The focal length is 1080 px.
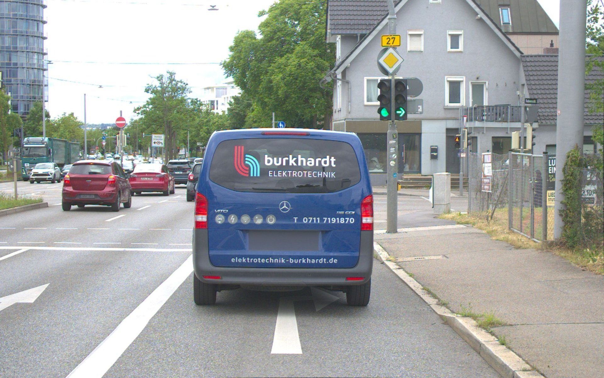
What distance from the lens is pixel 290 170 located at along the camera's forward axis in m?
10.3

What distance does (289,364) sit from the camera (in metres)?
8.25

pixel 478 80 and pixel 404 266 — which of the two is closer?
pixel 404 266

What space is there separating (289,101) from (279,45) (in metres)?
3.95

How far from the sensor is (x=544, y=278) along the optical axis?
44.2ft

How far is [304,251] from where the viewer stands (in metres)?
10.3

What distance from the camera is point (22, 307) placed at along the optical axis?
1122cm

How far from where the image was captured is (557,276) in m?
13.6

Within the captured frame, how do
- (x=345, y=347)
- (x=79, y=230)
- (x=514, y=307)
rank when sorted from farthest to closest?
1. (x=79, y=230)
2. (x=514, y=307)
3. (x=345, y=347)

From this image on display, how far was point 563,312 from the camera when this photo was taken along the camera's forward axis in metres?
10.4

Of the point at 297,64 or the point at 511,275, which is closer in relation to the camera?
the point at 511,275

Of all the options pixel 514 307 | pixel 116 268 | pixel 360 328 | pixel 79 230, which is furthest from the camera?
pixel 79 230

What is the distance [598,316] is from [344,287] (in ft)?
7.73

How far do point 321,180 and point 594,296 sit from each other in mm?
3541

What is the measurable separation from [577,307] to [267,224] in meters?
3.22

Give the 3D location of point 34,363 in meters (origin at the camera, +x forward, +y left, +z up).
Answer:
(8.22, 2.03, -1.35)

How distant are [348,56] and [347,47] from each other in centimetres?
268

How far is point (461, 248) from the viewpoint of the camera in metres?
18.0

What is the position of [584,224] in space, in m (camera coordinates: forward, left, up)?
(15.68, -4.13, -0.56)

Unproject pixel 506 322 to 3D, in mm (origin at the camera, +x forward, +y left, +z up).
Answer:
(9615, -1838, -1216)

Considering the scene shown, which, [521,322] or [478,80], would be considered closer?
[521,322]

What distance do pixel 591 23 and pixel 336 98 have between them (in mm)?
59306

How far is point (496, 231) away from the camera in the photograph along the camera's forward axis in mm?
21146
